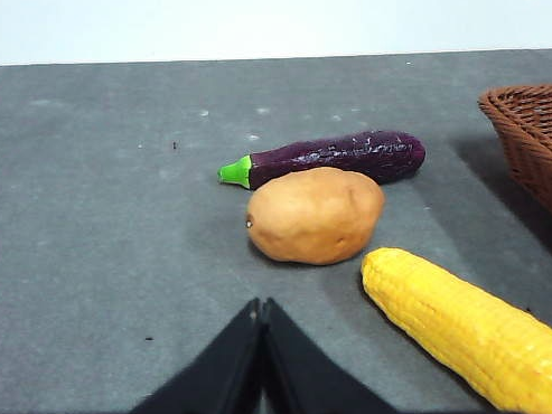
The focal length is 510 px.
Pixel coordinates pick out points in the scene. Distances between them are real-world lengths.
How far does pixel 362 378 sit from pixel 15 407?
0.556 ft

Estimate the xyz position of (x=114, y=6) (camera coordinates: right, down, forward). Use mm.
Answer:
(-214, -267, 676)

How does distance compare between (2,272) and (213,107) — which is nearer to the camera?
(2,272)

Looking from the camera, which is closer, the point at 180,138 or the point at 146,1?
the point at 180,138

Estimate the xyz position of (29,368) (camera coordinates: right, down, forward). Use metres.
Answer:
(-0.127, 0.083, 0.258)

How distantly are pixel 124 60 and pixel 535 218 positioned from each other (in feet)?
1.849

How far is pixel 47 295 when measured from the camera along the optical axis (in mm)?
305

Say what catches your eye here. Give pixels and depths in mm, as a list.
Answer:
- potato [315,215]: 302 mm

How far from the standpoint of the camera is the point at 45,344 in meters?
0.273

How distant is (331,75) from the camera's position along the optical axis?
670mm

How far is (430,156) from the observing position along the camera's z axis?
47.8 cm

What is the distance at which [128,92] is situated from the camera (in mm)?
609

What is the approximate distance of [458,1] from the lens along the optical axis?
0.730 metres

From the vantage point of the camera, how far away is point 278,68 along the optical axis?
0.691 metres

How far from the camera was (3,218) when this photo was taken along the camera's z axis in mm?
374

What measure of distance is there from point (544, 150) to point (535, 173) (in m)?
0.026

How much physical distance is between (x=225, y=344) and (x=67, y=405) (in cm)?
17.8

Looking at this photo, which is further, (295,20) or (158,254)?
(295,20)
